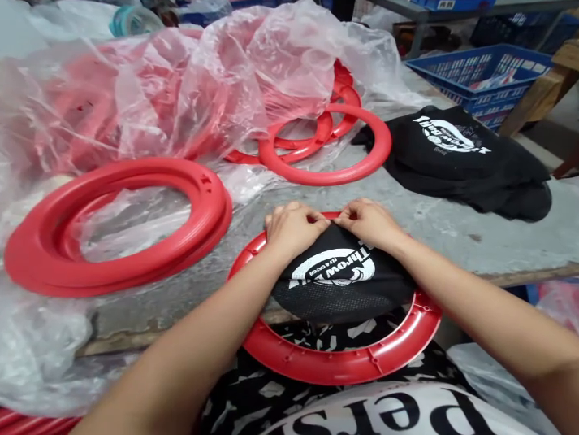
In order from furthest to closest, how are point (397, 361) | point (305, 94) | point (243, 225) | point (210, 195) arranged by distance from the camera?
point (305, 94) → point (243, 225) → point (210, 195) → point (397, 361)

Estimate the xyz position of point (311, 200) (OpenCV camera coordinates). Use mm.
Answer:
(44, -44, 495)

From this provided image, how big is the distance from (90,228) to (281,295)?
369mm

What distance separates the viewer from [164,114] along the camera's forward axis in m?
0.530

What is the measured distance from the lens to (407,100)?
0.629 m

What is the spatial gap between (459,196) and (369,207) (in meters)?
0.198

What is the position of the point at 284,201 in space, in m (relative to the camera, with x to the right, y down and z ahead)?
(-0.007, -0.042, 0.502)

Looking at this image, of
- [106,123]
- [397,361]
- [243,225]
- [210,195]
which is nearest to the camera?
[397,361]

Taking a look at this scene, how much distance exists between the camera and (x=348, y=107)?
22.48 inches

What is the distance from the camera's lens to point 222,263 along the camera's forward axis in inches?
17.19

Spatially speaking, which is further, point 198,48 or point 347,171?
point 198,48

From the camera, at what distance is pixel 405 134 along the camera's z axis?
48.4cm

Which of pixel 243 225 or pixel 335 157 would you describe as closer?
pixel 243 225

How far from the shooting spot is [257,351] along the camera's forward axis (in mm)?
326

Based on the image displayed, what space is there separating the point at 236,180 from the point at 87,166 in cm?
27.6

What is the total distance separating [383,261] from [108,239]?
45.2cm

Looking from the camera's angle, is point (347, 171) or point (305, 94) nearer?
point (347, 171)

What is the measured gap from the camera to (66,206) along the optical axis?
1.566ft

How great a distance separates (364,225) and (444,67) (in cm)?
188.9

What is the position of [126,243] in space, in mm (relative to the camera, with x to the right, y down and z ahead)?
(-269, 56, 479)

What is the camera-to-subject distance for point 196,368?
0.833 ft

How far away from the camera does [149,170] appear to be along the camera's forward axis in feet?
1.599

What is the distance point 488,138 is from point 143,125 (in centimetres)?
67.6
